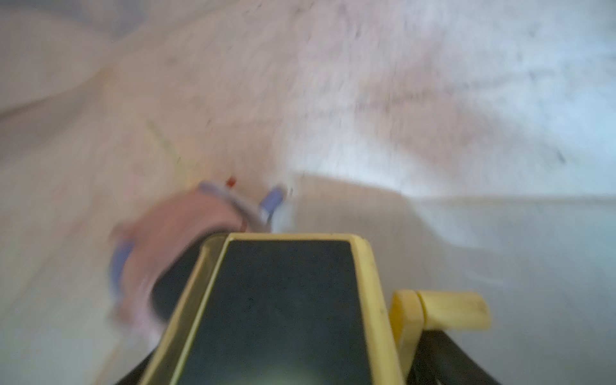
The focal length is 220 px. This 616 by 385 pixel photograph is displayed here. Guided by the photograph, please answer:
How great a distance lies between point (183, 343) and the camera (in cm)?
5.5

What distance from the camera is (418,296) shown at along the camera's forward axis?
2.65 inches

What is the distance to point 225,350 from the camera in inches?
2.08

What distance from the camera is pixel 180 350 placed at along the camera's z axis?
54 millimetres

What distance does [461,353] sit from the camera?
5.6cm

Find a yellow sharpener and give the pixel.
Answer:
[286, 300]
